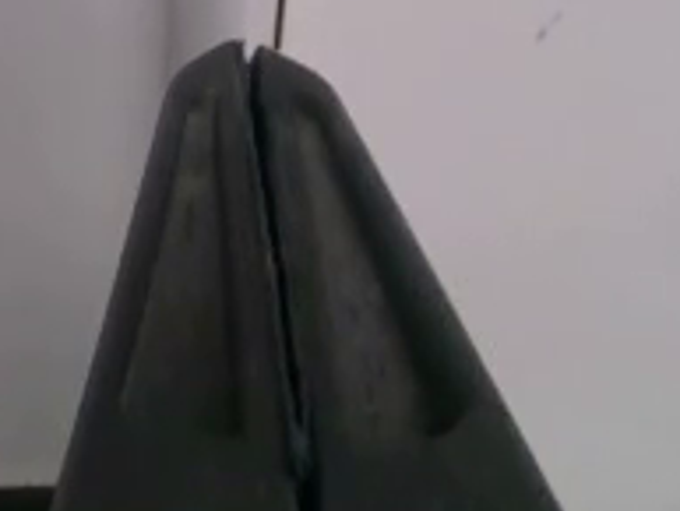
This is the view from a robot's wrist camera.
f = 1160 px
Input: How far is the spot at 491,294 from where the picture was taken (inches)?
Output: 20.9 inches.
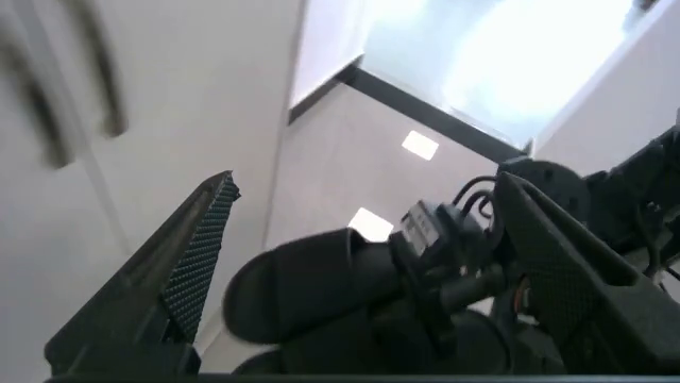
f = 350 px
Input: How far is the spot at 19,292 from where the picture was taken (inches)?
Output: 9.8 inches.
